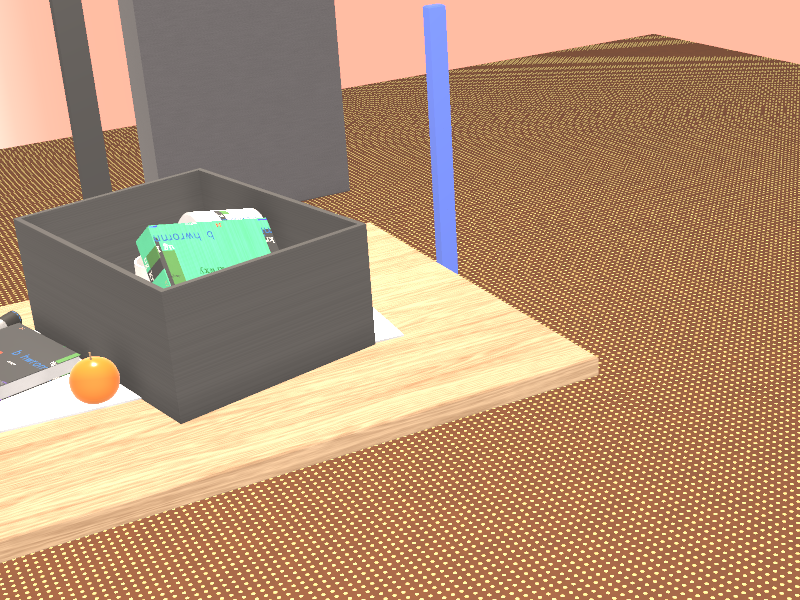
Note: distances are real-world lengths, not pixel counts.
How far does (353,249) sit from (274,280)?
124mm

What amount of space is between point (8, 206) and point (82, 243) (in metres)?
3.50

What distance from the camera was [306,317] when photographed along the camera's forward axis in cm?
151.6

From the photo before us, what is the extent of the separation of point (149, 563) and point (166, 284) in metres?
1.26

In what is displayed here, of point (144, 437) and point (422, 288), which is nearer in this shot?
point (144, 437)

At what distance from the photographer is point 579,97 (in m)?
6.12

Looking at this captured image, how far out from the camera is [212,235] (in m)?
1.54

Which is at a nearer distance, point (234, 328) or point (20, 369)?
point (234, 328)

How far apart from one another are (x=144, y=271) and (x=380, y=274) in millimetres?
371

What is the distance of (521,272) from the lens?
13.026 ft

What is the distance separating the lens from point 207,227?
154.7cm

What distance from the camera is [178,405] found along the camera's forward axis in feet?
4.67

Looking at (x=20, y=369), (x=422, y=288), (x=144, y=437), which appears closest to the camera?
(x=144, y=437)

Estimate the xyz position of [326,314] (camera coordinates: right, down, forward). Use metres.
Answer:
(-0.094, 0.018, 1.536)

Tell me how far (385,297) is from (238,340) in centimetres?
34.9

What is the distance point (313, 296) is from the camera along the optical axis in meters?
1.51

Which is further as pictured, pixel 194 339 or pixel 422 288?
pixel 422 288

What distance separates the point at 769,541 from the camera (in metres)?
2.50

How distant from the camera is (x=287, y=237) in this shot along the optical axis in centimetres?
168.0

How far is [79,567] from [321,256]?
1.37 metres

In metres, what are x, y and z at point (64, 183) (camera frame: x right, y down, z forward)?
(-1.467, -0.509, 5.270)

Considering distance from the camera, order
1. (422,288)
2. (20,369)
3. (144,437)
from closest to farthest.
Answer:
(144,437)
(20,369)
(422,288)

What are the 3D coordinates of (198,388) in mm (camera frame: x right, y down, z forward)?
(-240, 105, 1435)
